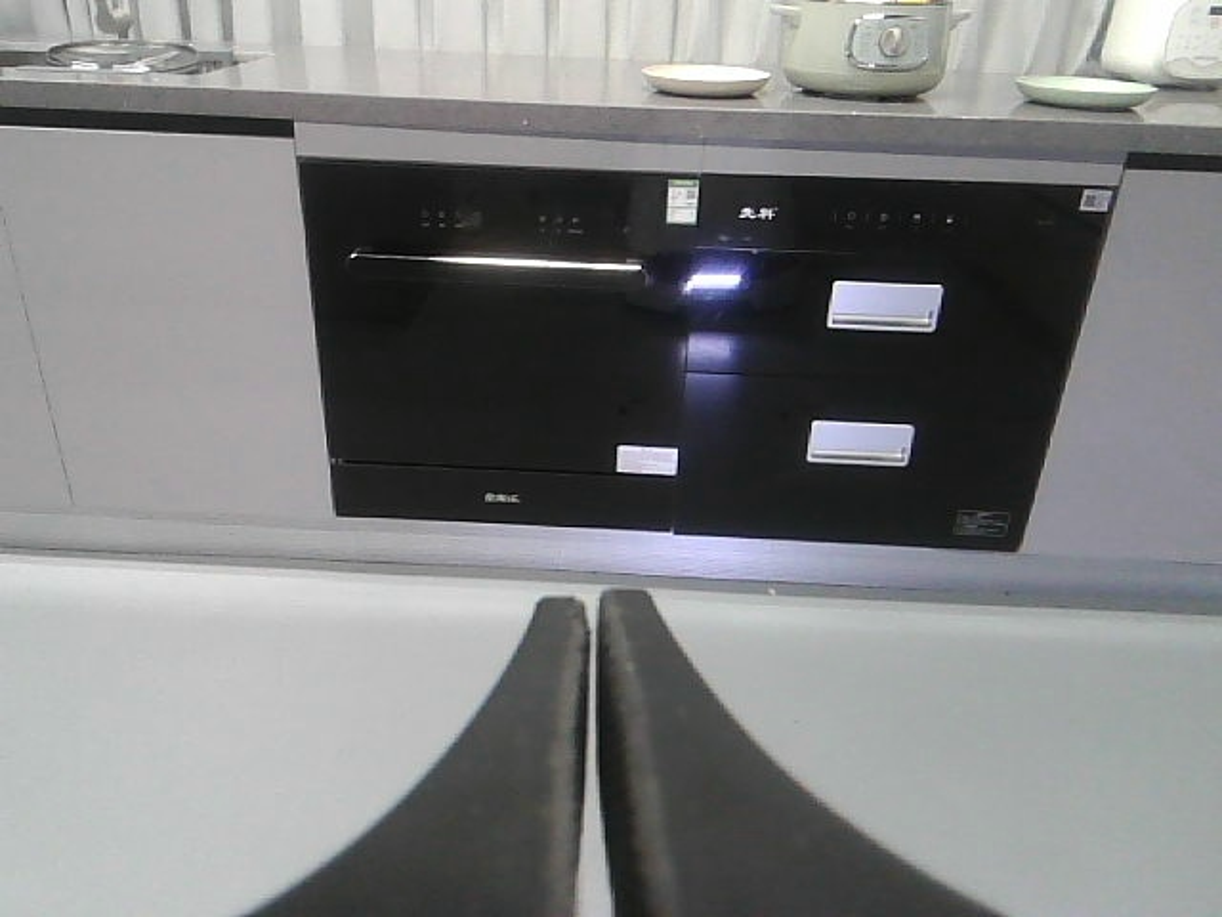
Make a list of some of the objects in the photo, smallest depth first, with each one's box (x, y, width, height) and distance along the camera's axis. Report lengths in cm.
beige cooking pot: [771, 0, 199, 97], 135.1 cm
white bowl: [1016, 76, 141, 35], 136.2 cm
white bowl: [642, 63, 129, 34], 138.2 cm
gray kitchen cabinet: [0, 128, 330, 392], 144.4 cm
black built-in oven: [300, 160, 807, 390], 146.6 cm
gray kitchen cabinet: [1023, 170, 199, 392], 153.0 cm

